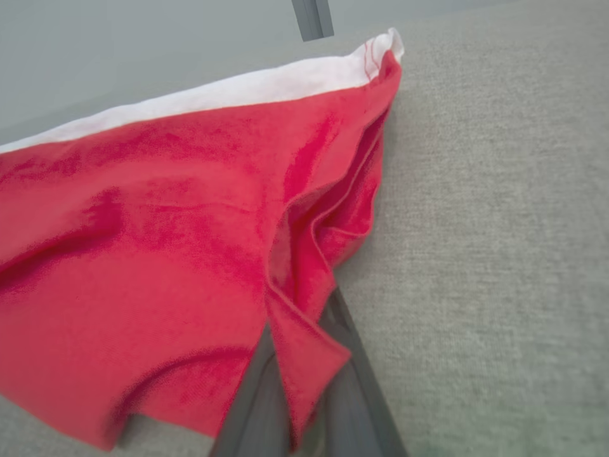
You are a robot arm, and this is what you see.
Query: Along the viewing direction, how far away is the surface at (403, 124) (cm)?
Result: 14.6 cm.
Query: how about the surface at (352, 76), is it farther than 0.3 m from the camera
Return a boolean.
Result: False
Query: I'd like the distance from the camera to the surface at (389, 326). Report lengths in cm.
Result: 8.9 cm.
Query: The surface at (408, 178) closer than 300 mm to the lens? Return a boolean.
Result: True
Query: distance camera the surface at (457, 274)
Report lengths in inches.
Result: 3.7 in.
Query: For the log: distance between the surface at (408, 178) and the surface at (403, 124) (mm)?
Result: 36 mm.
